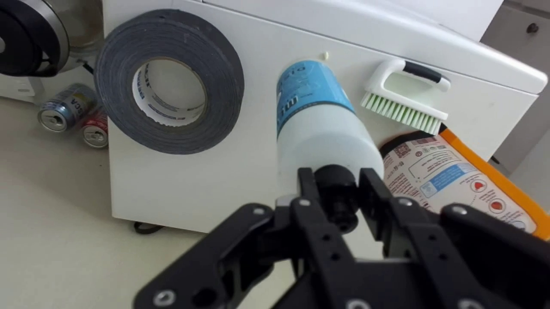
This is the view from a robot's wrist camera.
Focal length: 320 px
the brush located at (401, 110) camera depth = 36 cm.
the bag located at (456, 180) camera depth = 34 cm.
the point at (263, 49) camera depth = 36 cm.
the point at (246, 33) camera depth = 35 cm.
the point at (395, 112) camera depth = 36 cm.
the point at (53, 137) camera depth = 65 cm.
